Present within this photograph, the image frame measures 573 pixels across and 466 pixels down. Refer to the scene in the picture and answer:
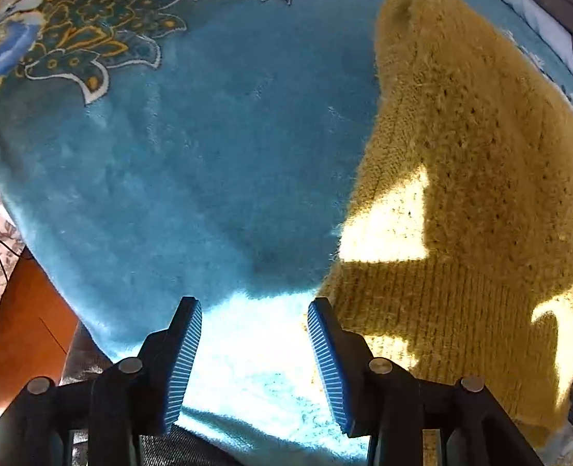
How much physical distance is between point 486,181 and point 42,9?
0.36 metres

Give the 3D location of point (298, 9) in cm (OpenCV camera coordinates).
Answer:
(1.4, -17.7, 20.9)

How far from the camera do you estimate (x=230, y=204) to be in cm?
15.8

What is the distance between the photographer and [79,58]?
0.16 m

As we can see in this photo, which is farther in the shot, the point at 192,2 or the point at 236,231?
the point at 192,2

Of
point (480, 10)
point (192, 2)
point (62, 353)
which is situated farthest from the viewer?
point (62, 353)

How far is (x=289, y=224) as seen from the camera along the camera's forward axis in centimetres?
16.1

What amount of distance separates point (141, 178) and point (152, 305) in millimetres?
66

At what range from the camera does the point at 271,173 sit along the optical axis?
16.6 centimetres

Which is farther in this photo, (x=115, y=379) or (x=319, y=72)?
(x=319, y=72)

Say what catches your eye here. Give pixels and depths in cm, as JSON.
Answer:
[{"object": "teal floral blanket", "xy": [193, 146], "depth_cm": 16.2}, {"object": "mustard-yellow knit sweater", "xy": [477, 188], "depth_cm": 13.6}]

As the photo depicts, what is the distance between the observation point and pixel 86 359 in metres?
0.25

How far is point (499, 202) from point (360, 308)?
9.3cm

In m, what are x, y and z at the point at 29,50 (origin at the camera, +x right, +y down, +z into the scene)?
(-0.195, -0.142, 0.154)

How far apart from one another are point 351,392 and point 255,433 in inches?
3.54

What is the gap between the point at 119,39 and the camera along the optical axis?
0.17 meters

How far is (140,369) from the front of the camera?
0.07 m

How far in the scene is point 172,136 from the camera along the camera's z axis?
6.34 inches
